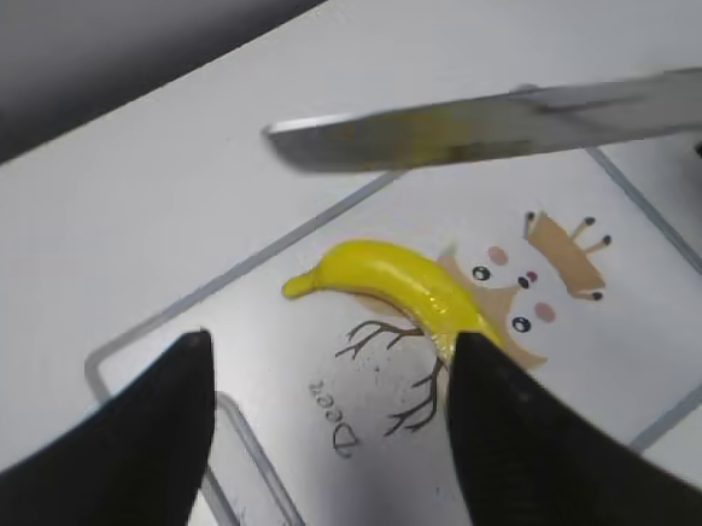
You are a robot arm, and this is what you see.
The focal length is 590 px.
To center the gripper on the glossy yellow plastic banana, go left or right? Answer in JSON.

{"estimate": "right"}

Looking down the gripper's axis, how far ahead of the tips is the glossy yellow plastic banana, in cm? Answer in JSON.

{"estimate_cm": 21.8}

